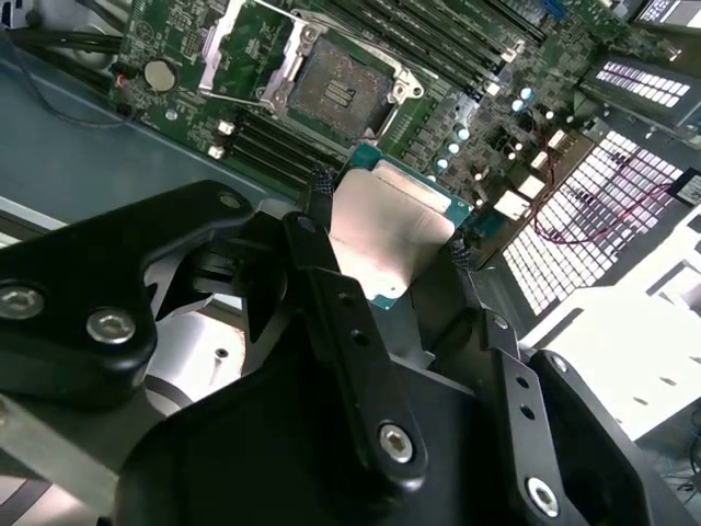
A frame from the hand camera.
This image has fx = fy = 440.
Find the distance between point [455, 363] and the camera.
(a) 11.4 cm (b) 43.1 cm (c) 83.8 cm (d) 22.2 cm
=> (a)
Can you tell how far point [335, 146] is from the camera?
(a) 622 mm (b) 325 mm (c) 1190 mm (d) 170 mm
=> (b)
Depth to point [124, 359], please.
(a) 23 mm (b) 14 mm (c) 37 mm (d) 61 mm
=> (d)
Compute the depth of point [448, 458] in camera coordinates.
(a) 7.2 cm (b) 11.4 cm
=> (a)
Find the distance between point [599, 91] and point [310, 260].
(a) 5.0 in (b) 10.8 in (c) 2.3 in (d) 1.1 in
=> (b)
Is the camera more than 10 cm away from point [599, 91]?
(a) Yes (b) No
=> (a)
